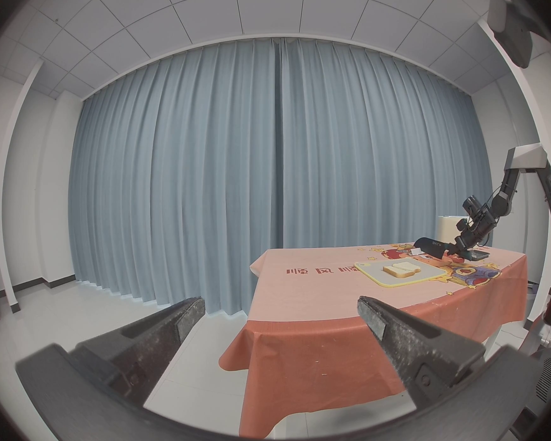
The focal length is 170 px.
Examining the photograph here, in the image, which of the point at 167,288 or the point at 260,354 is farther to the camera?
the point at 167,288

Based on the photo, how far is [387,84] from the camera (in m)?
1.228

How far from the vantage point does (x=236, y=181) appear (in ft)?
4.130

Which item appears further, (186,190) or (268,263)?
(186,190)

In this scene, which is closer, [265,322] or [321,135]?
[265,322]

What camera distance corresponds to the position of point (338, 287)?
367mm

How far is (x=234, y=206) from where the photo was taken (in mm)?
1274

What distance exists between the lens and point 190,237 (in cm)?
129.3

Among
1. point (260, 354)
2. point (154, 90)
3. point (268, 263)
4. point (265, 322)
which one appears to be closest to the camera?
point (260, 354)

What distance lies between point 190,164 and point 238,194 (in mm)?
506

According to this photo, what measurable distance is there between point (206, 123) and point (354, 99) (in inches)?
54.02

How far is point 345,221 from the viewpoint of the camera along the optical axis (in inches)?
50.95

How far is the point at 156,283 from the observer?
1288 mm

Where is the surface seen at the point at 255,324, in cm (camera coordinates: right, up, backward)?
(-3.1, -16.7, -23.7)

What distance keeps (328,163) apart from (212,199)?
0.991 m

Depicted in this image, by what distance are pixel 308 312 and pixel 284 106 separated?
1.419 metres

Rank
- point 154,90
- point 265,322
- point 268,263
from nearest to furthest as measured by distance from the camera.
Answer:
point 265,322, point 268,263, point 154,90

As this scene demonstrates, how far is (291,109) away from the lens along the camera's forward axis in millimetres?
1195

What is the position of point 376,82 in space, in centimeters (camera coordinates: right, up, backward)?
(107.1, 145.3, -123.0)

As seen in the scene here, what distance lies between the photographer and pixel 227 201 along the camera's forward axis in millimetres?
1272

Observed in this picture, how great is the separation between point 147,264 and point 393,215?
7.608 ft

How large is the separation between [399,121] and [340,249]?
157.4cm

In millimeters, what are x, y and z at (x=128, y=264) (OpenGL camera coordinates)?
(-1455, -445, -1263)
